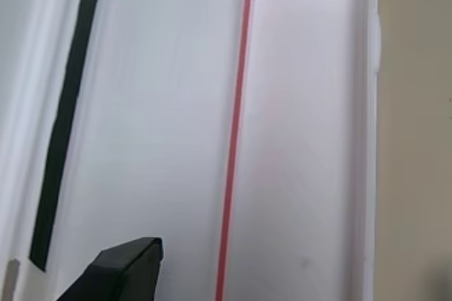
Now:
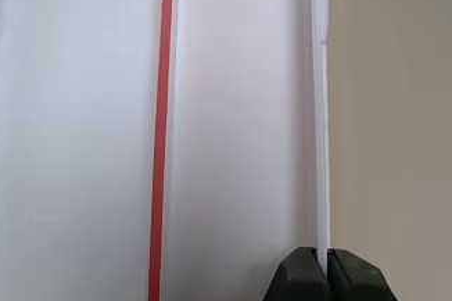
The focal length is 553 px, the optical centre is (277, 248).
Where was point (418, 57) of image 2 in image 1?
out of view
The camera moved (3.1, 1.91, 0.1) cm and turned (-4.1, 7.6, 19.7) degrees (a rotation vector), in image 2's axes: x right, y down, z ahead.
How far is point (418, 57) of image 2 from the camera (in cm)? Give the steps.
In image 1: out of view, so can't triangulate
Depth ≈ 14.3 cm
